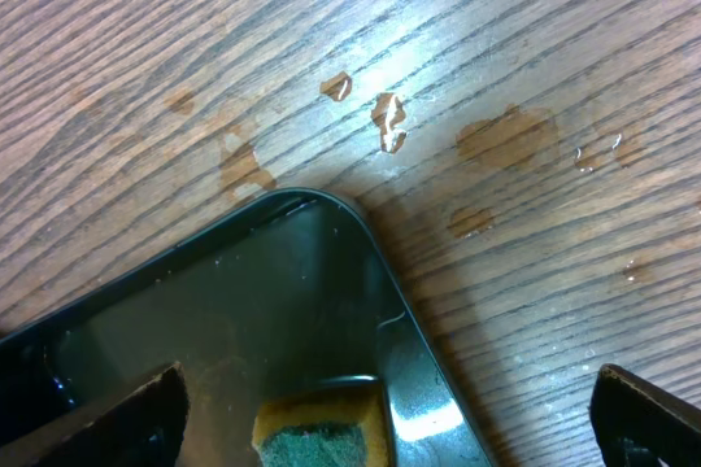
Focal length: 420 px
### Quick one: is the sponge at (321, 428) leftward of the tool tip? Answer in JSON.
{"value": true}

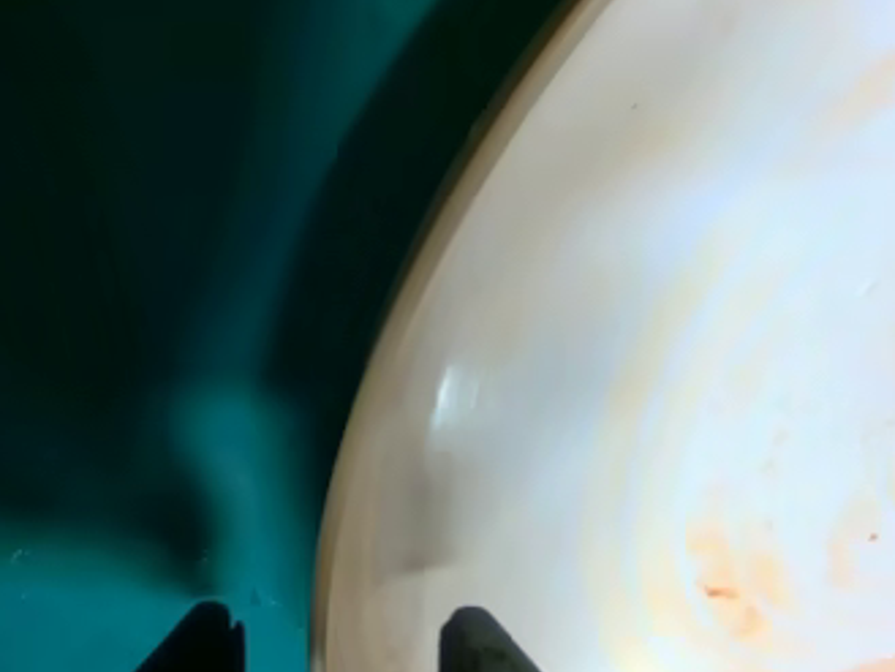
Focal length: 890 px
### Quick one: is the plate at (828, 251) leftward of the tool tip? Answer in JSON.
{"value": false}

